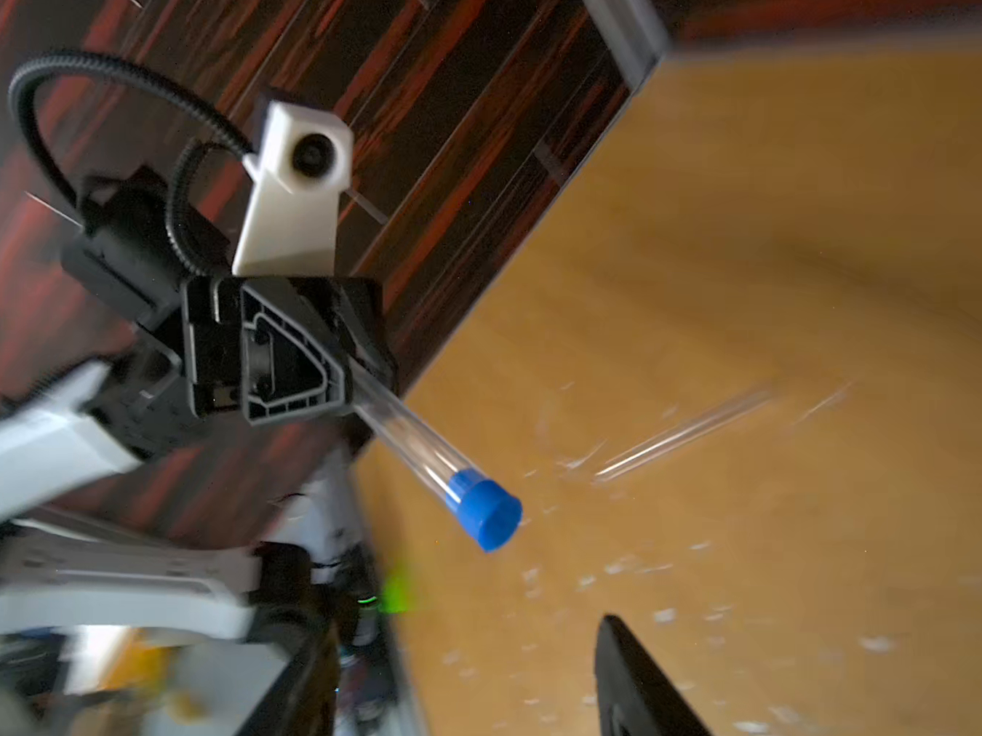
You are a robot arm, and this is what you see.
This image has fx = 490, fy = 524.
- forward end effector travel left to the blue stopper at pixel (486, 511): 4.4 cm
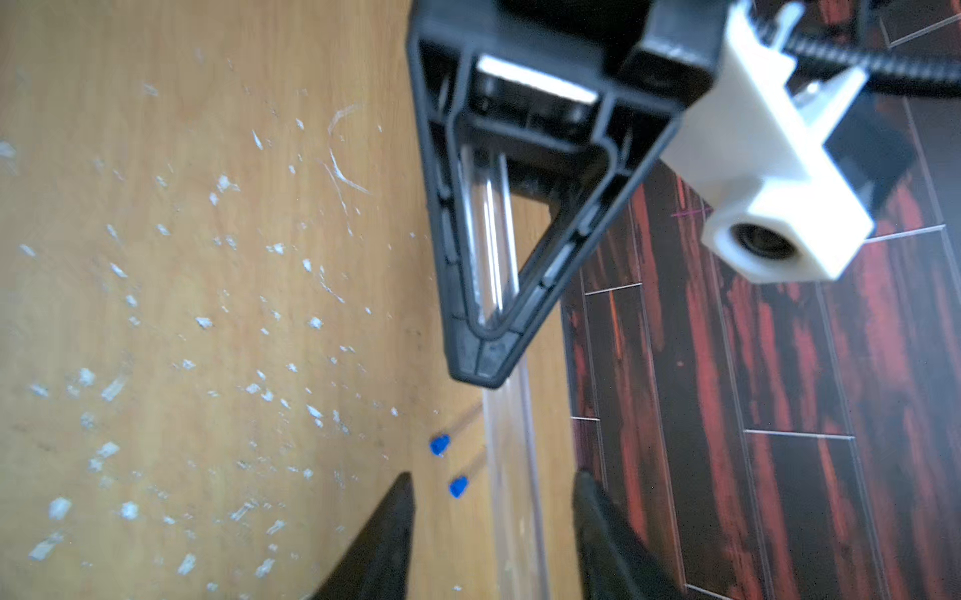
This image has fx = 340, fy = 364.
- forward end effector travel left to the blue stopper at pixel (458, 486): 20.3 cm
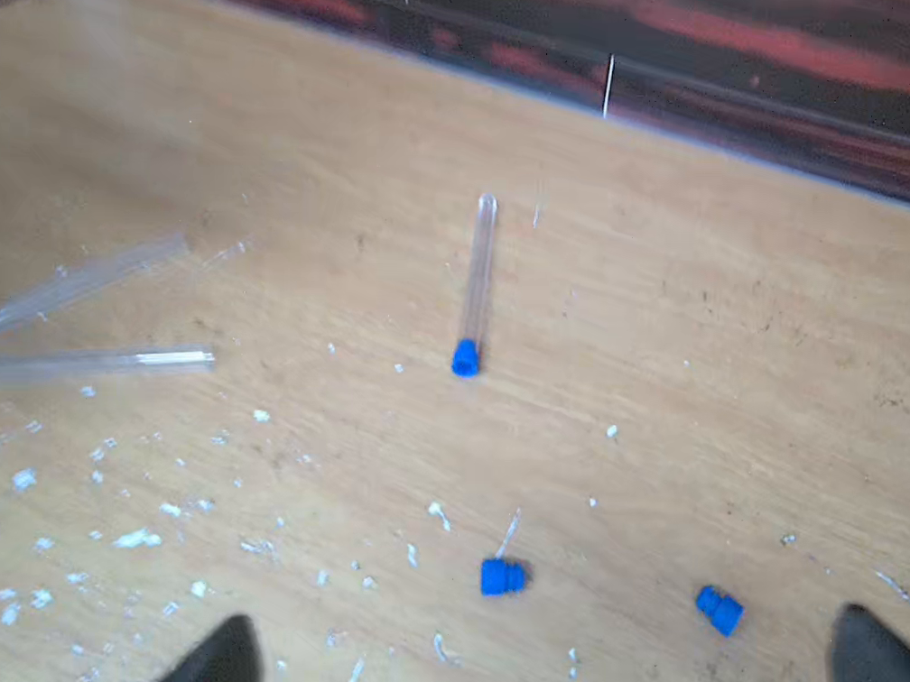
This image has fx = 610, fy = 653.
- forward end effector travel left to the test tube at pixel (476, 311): 30.6 cm
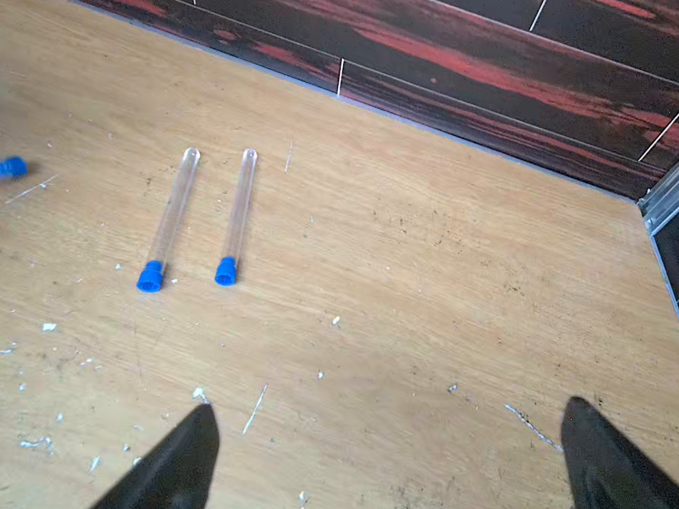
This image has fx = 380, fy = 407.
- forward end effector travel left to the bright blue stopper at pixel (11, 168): 25.6 cm
